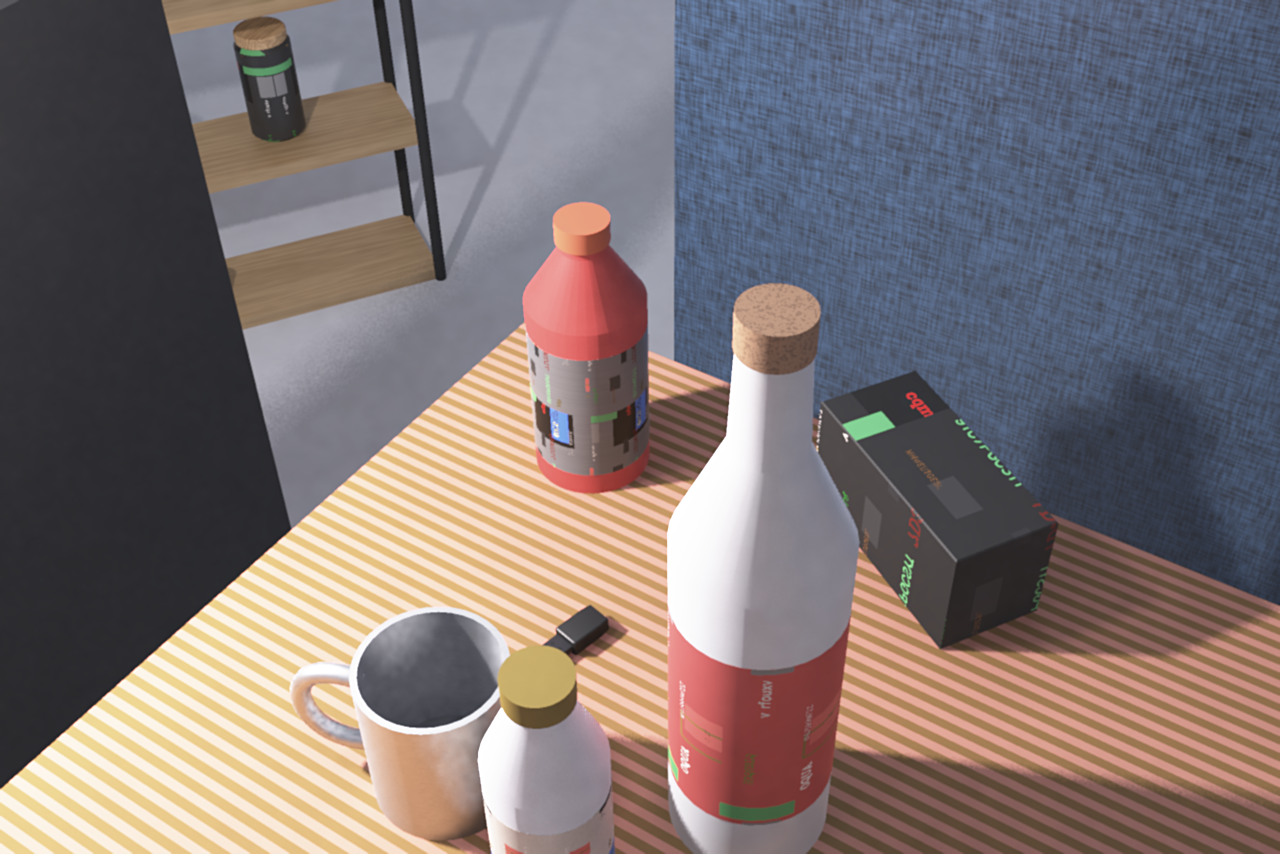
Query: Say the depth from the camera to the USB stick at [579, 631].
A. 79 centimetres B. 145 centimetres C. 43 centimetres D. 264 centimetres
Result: A. 79 centimetres
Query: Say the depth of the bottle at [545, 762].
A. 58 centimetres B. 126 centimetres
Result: A. 58 centimetres
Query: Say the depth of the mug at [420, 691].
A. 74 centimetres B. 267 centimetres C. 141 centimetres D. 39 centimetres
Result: A. 74 centimetres
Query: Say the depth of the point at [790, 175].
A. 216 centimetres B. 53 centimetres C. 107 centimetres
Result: C. 107 centimetres
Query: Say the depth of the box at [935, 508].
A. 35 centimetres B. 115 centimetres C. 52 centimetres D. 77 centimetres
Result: D. 77 centimetres
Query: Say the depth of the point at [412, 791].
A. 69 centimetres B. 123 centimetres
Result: A. 69 centimetres
